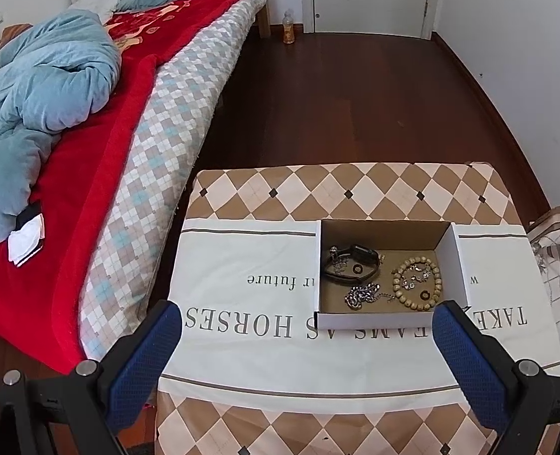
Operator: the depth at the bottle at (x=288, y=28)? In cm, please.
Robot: Approximately 174.3 cm.
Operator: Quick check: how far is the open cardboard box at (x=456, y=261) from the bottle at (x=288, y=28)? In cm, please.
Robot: Approximately 197.0 cm.
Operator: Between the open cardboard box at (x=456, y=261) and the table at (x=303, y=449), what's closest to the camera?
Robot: The table.
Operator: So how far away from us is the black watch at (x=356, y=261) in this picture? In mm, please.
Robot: Approximately 417 mm.
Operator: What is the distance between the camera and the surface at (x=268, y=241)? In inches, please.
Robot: Approximately 17.7 in.
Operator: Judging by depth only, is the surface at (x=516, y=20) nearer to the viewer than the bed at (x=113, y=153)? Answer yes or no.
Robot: No.
